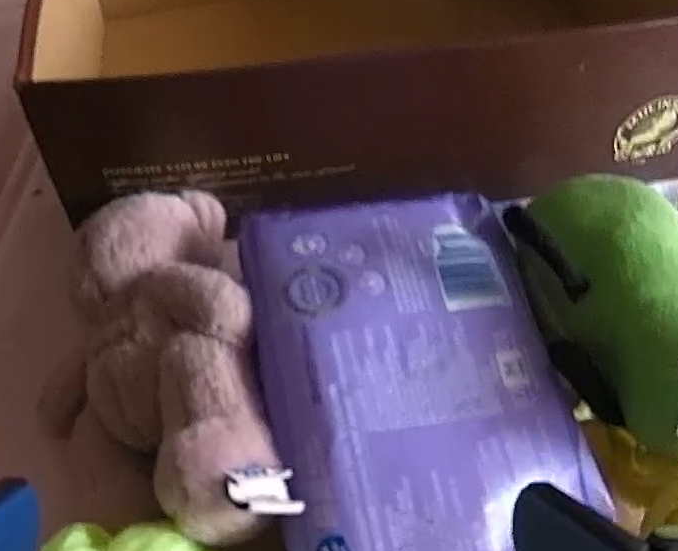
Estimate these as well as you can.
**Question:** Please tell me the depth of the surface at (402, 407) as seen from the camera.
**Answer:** 0.228 metres

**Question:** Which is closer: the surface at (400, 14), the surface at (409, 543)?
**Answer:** The surface at (409, 543)

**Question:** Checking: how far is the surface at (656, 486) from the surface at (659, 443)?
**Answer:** 0.021 metres

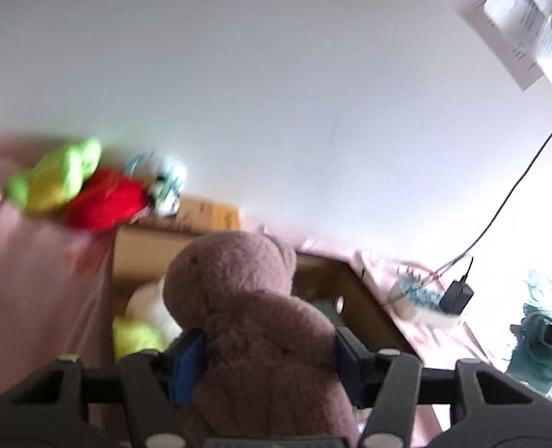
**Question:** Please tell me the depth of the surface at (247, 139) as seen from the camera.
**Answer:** 0.675 metres

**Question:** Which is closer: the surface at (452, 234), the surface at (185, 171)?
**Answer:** The surface at (185, 171)

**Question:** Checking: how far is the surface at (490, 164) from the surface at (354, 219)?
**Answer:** 0.380 metres

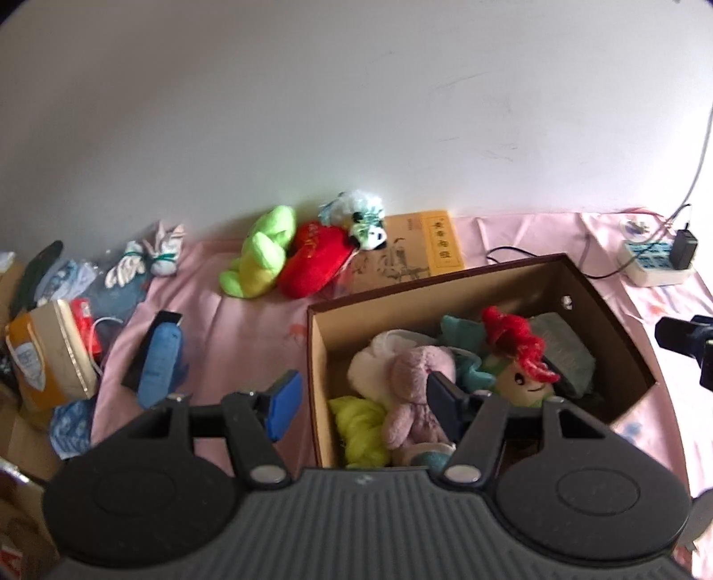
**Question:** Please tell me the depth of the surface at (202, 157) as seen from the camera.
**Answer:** 0.529 metres

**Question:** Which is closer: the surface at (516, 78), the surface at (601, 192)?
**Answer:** The surface at (516, 78)

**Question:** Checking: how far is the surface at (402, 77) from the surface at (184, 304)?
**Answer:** 0.540 metres

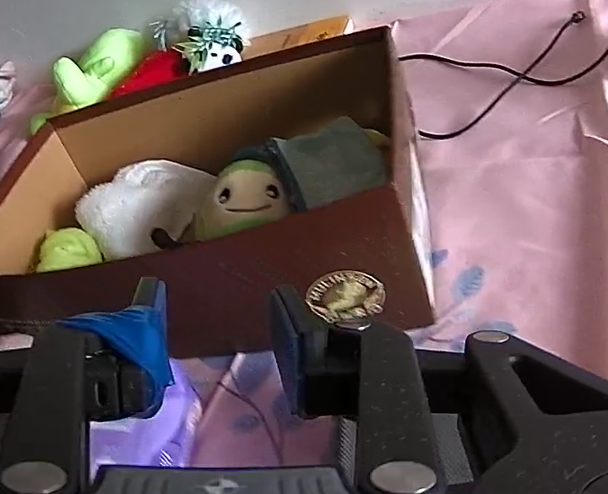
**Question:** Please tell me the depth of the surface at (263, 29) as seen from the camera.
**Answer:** 0.771 metres

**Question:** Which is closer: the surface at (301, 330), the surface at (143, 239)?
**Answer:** The surface at (301, 330)

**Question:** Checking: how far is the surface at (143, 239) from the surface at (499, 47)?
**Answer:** 0.390 metres

